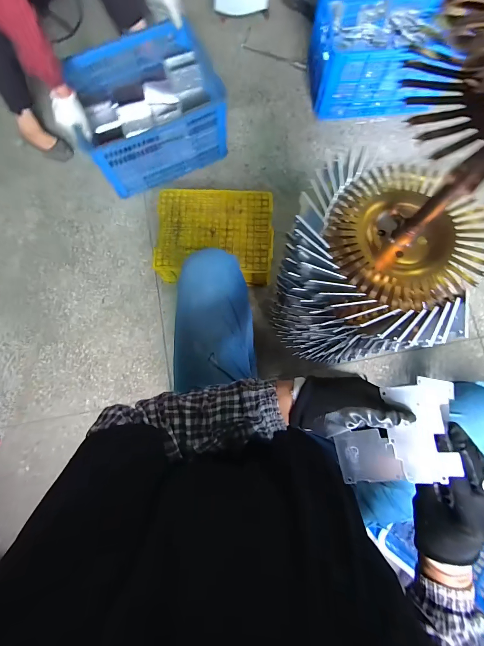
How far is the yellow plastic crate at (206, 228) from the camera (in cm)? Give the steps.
Opposite edges: (156, 239), (273, 239)
Physical span ≈ 42.5 cm
Apparent span = 273 - 156 = 117 px
Focal length ≈ 290 px
Depth = focal length * physical span / apparent span = 290 * 42.5 / 117 = 105.3 cm
